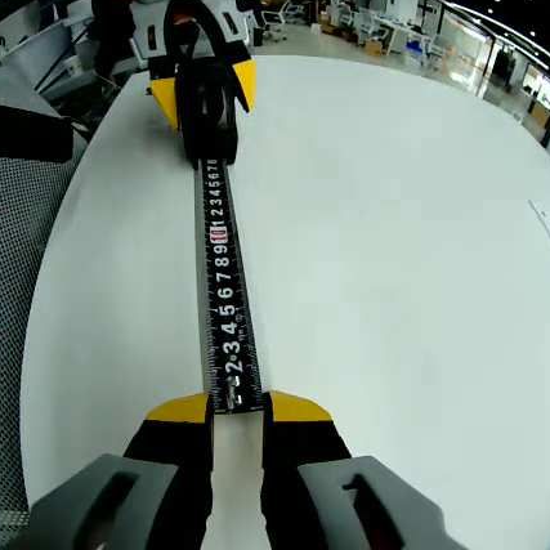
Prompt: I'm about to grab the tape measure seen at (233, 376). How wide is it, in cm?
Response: Looks like 2.5 cm.

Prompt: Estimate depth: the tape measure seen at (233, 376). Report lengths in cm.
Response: Approximately 11.8 cm.

